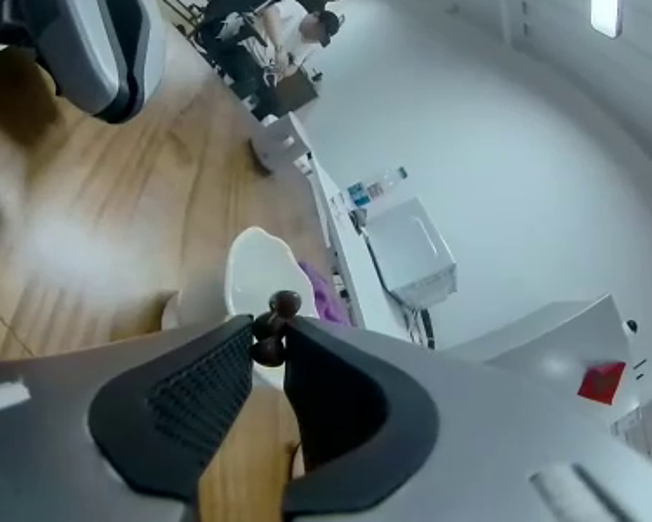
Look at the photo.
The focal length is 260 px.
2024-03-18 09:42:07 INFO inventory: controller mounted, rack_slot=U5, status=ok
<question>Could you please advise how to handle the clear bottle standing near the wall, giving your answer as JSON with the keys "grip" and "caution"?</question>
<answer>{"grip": "hold it gently around the middle of its body", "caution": "avoid squeezing hard, and keep it upright in case it holds liquid"}</answer>
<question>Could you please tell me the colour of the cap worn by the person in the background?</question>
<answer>Black</answer>
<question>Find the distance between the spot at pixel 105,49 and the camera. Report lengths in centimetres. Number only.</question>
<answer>5.8</answer>
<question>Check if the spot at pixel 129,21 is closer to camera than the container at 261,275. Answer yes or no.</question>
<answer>Yes.</answer>
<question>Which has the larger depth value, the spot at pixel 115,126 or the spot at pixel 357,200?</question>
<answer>spot at pixel 357,200</answer>
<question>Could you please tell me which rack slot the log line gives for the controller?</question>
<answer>U5</answer>
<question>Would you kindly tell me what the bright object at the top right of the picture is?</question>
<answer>A ceiling light</answer>
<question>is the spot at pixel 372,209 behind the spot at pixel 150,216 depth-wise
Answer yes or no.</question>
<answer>Yes.</answer>
